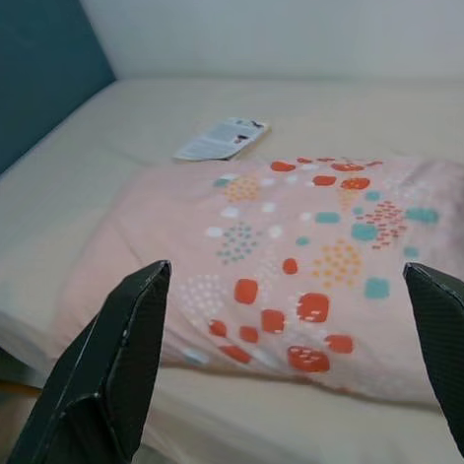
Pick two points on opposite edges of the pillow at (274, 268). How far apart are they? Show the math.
Real span ≈ 30.9 cm
Edges: (262, 375), (288, 160)
Span in pixels = √((288 − 262)² + (375 − 160)²) = 217 px
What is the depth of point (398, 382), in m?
0.417
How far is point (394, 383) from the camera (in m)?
0.419
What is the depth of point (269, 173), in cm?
59.8
